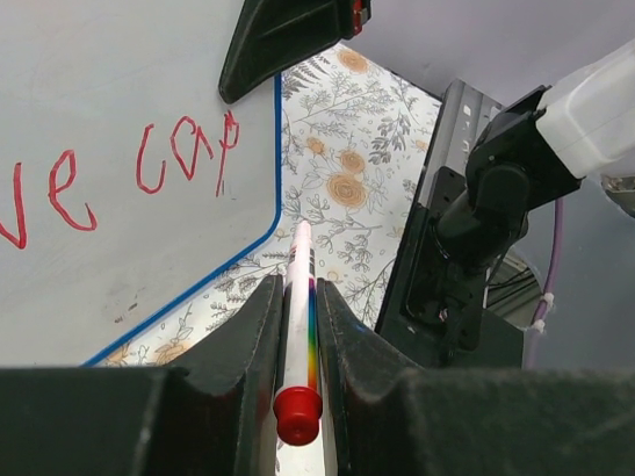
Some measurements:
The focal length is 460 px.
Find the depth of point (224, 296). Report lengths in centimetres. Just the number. 32
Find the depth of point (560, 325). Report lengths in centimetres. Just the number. 43
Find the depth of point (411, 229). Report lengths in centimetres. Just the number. 43
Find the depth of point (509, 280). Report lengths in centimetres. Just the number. 44
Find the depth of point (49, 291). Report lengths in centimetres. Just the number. 21
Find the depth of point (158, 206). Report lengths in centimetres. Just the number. 24
